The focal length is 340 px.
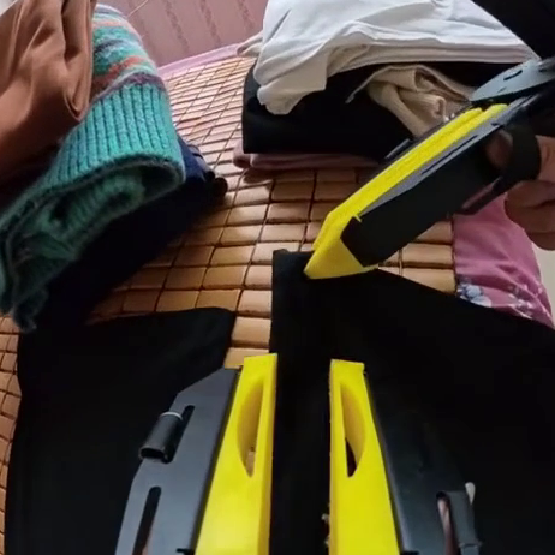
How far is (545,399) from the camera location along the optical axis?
202 mm

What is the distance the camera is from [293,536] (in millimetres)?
195

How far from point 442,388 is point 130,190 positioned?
0.317 meters

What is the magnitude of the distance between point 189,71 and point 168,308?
77.1cm

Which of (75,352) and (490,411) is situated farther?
(75,352)

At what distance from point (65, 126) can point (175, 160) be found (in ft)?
0.356

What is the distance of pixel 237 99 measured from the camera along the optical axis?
634 mm

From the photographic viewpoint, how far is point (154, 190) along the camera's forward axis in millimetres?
331

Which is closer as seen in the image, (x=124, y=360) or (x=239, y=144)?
(x=124, y=360)

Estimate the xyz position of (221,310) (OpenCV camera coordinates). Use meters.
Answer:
(-0.055, 0.031, 0.330)

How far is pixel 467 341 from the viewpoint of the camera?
243mm

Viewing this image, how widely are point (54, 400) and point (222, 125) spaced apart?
50.0cm

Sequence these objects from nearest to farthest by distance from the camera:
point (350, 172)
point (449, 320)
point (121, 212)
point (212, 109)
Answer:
point (449, 320), point (121, 212), point (350, 172), point (212, 109)

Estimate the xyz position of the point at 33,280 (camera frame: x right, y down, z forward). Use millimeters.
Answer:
(-284, -11, 341)

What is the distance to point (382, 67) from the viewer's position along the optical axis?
0.996 feet

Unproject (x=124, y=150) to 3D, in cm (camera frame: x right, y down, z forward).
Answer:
(-13.8, -11.9, 28.7)

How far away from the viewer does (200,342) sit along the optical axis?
313 millimetres

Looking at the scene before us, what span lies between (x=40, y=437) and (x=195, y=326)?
0.240 metres

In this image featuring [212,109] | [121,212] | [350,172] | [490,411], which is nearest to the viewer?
[490,411]

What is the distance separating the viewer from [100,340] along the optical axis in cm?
35.5

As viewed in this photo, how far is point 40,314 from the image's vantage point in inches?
14.88

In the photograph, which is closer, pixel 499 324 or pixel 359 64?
pixel 499 324

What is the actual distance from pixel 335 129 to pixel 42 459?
493mm
